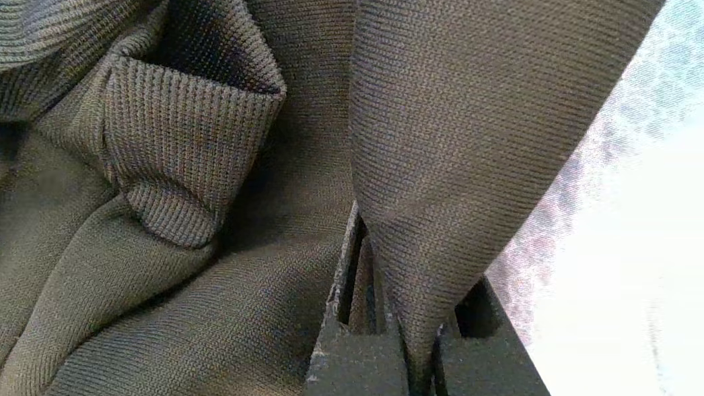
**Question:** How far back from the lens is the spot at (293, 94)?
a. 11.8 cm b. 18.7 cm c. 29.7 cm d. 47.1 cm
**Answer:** a

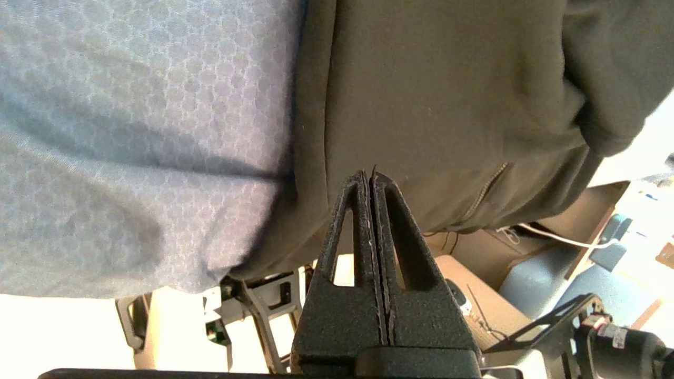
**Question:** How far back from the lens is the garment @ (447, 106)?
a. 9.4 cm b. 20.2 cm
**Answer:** b

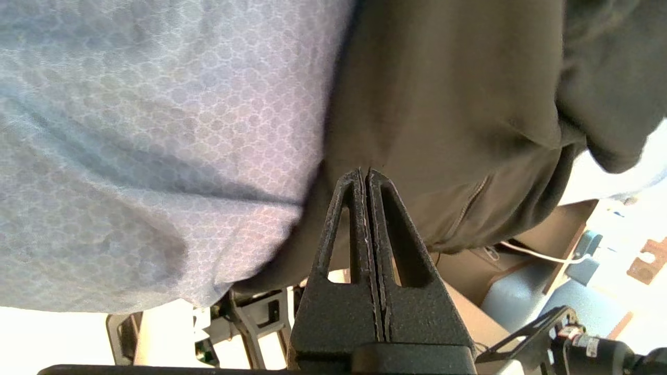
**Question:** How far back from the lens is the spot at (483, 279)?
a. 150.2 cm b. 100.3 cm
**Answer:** a

